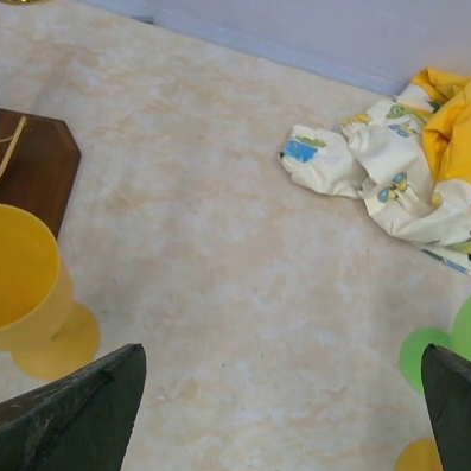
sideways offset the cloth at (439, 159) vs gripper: right: 6.3 inches
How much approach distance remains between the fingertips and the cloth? approx. 13.5 inches
